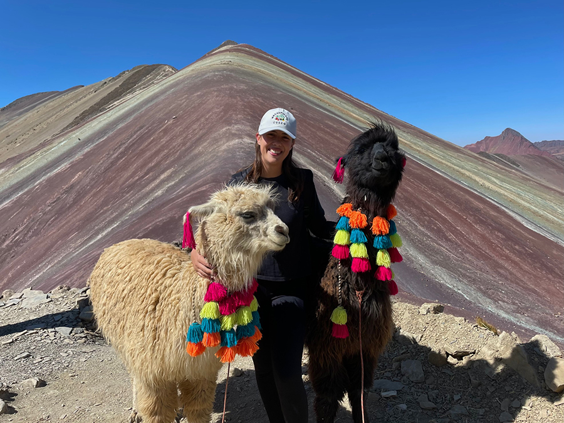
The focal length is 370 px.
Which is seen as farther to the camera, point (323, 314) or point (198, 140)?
point (198, 140)

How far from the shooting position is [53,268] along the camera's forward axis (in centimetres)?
795

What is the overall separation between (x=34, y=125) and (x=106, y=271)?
162 ft

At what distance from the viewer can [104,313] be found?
2.83 meters

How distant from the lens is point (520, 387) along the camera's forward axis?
3.05m

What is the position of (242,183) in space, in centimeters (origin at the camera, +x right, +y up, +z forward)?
(-24, 17, 226)

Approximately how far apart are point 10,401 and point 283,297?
111 inches

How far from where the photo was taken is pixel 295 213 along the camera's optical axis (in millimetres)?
2234

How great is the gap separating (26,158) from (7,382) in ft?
69.4

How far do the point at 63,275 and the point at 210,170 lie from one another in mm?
3325

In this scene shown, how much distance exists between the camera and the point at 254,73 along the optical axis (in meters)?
18.9

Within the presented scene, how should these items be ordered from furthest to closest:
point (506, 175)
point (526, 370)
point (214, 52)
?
point (214, 52) → point (506, 175) → point (526, 370)

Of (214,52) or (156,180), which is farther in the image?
(214,52)

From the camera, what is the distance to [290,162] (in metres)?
2.36

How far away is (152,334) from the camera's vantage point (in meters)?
2.30

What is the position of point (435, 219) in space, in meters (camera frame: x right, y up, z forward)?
(3.87, -0.20, 9.29)

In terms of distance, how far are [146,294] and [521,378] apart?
3.09 metres

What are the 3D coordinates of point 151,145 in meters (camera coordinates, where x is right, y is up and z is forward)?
(-4.16, 2.13, 11.82)

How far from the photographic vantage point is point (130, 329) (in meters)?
2.46

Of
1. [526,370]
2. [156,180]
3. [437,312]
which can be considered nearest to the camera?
[526,370]

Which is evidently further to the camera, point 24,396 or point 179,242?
point 179,242

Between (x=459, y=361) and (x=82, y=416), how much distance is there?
10.9 feet

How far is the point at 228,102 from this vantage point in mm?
11695
